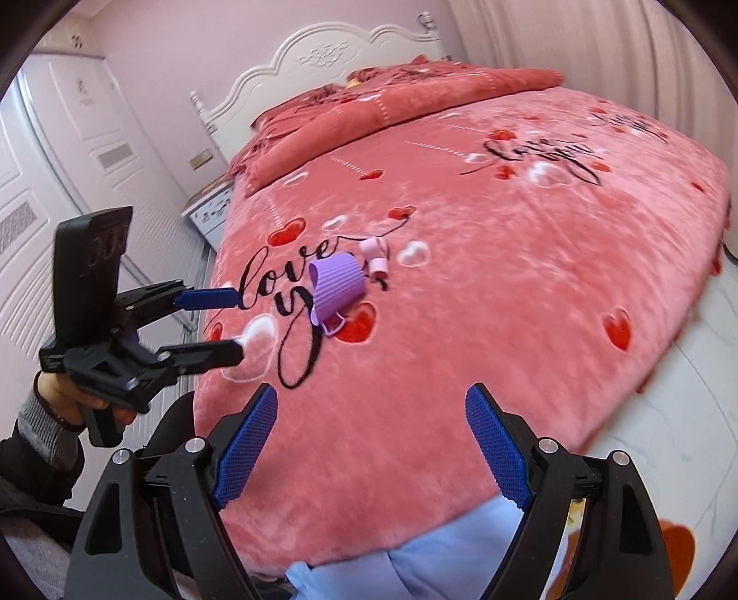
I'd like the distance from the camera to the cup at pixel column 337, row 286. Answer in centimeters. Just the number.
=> 31.1
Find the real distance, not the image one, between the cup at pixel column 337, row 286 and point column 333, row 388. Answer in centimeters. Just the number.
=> 11.0
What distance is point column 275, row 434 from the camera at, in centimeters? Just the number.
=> 25.7
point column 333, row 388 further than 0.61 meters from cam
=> no
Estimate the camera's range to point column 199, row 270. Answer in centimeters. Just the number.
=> 153.1
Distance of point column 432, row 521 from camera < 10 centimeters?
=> no
